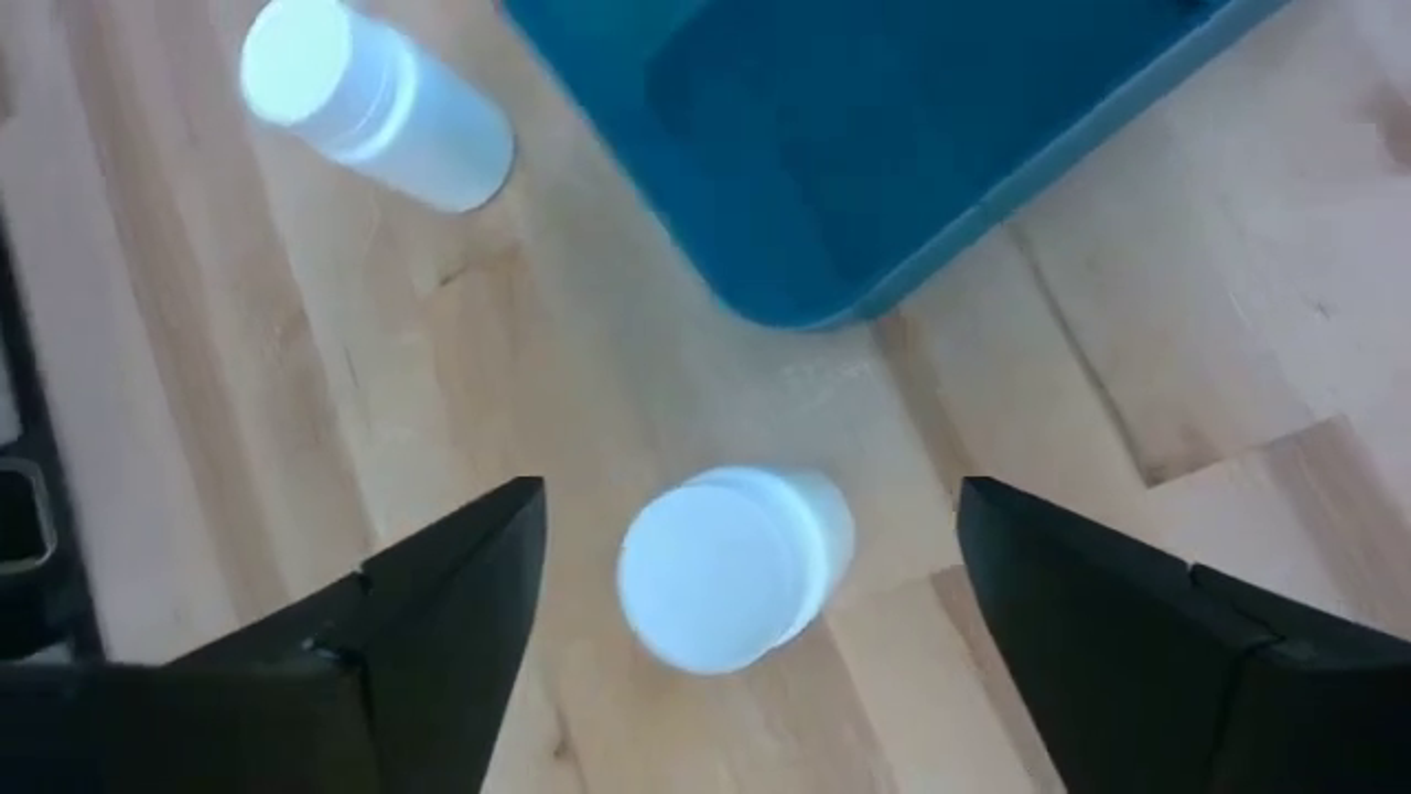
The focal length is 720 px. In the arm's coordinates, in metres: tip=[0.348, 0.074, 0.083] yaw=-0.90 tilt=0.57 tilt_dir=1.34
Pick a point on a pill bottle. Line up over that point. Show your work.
Pill bottle: at (728, 561)
Going straight down, the gripper lands at: (867, 485)
Offset right in the picture ≈ -0.015 m
Offset up in the picture ≈ -0.011 m
Picture right, in the arm's axes = (cos(yaw), sin(yaw)) = (cos(-0.90), sin(-0.90)) = (0.622, -0.783)
Picture up, in the arm's axes = (-sin(yaw), cos(yaw)) = (0.783, 0.622)
Move = offset right × picture right + offset up × picture up = -0.015 × (0.622, -0.783) + (-0.011) × (0.783, 0.622) = (-0.018, 0.005) m
New position = tip + move = (0.348, 0.074) + (-0.018, 0.005) = (0.330, 0.079) m
Length of the move = √((-0.018)² + 0.005²) = 0.019 m
Lined up before the move (within 0.02 m)? 0.019 < 0.02, so yes
